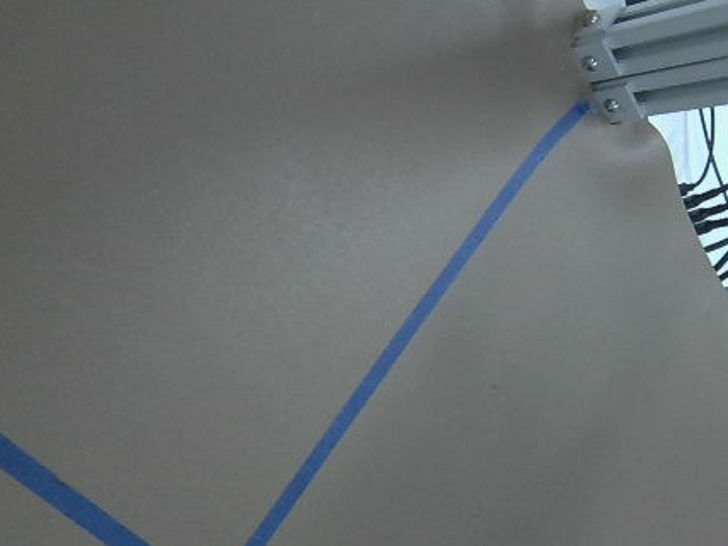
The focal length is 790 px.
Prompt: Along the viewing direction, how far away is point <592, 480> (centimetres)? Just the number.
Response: 54.1

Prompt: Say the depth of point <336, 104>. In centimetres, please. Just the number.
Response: 40.2

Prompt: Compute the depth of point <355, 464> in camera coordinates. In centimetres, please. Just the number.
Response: 41.8

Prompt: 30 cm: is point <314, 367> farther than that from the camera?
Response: yes

